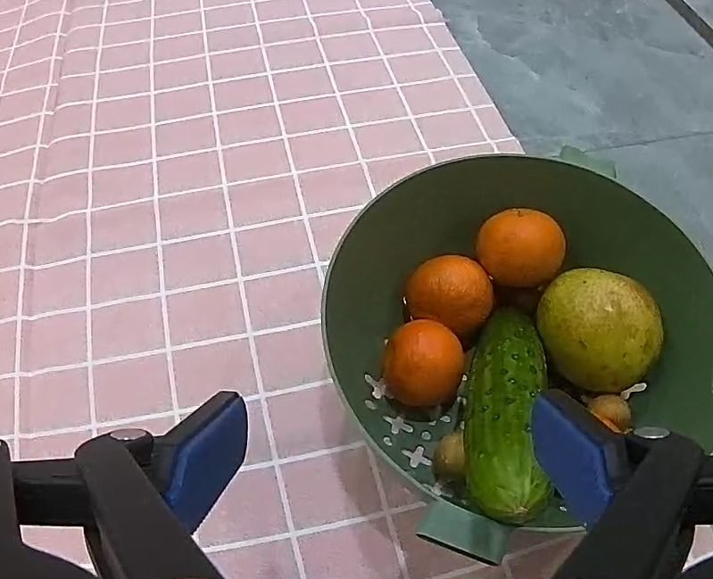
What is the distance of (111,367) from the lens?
1.151 ft

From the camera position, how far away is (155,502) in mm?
81

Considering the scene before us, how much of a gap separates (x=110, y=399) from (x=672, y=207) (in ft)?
3.024

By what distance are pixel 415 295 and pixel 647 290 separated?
125 millimetres

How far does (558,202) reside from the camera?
1.132 feet

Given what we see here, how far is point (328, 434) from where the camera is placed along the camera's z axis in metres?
0.333

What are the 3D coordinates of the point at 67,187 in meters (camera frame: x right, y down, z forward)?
(-0.201, -0.068, 0.426)

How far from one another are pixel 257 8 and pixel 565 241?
37.0cm

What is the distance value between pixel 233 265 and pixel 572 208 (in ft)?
0.651

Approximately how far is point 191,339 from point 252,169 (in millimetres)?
134

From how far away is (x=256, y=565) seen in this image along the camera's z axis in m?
0.294

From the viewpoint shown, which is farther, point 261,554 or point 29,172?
point 29,172

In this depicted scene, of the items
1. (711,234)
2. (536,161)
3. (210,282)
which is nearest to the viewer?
(536,161)

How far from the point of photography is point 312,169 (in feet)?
1.435

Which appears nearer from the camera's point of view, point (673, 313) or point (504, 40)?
point (673, 313)

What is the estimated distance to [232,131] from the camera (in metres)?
0.460

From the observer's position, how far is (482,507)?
0.231 m

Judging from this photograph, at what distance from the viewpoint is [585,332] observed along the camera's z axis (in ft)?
1.008

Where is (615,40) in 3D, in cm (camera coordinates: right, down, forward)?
(54.0, -51.7, 124.3)

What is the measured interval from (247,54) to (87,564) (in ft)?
1.310

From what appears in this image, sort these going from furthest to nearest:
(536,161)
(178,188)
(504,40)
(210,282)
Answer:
(504,40) > (178,188) > (210,282) > (536,161)

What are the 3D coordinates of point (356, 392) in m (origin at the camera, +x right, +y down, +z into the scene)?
(0.000, 0.048, 0.307)

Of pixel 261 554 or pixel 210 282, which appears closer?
pixel 261 554
